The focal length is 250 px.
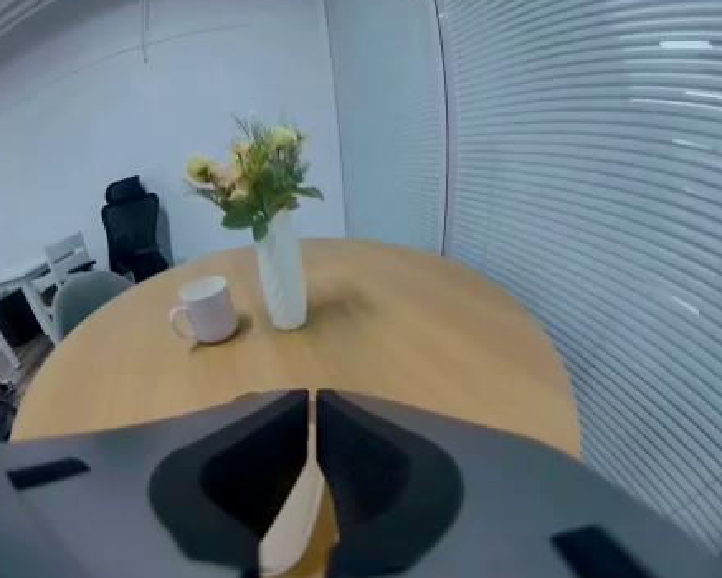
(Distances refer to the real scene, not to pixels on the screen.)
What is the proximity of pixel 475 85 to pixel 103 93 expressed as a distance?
8.052ft

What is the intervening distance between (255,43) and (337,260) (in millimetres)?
1847

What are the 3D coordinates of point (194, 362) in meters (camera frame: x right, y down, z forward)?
(-0.264, 0.127, 0.341)

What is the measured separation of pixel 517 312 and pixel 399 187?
792mm

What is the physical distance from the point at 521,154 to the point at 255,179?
0.60 metres

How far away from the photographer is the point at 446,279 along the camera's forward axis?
0.62 m

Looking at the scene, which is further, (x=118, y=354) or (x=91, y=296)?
(x=91, y=296)

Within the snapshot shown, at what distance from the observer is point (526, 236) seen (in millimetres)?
578

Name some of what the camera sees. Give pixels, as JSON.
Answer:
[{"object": "container", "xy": [299, 524]}]

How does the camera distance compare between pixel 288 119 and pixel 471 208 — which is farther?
pixel 288 119

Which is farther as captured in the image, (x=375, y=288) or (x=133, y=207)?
(x=133, y=207)

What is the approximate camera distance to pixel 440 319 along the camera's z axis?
0.47 m

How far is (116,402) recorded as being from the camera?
245 mm

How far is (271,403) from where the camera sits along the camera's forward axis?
9.0cm

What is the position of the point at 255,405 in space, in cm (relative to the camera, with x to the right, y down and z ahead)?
(-3.9, 4.6, 8.6)

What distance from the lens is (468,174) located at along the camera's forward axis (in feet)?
2.28

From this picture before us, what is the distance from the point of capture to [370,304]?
517 millimetres

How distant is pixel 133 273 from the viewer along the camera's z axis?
1207 mm
